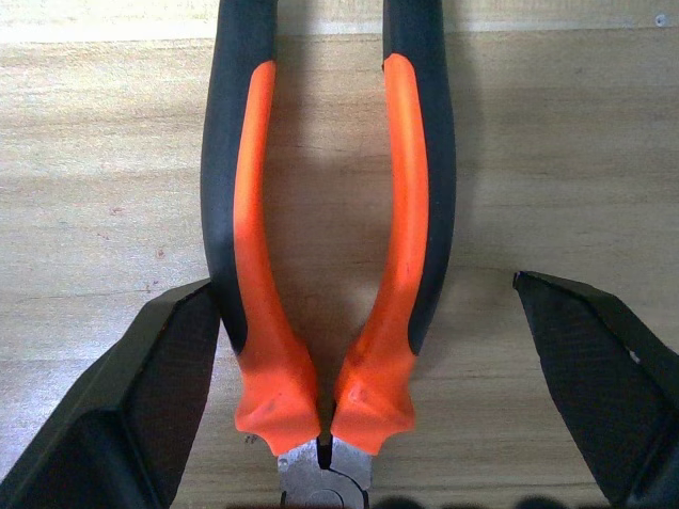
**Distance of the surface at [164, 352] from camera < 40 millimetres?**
No

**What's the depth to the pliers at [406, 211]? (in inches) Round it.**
3

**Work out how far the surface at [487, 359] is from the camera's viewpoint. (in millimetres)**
117

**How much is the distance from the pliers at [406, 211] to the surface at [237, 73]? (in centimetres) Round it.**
4

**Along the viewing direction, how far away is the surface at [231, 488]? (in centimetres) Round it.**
12

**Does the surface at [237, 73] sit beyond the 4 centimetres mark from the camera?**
Yes

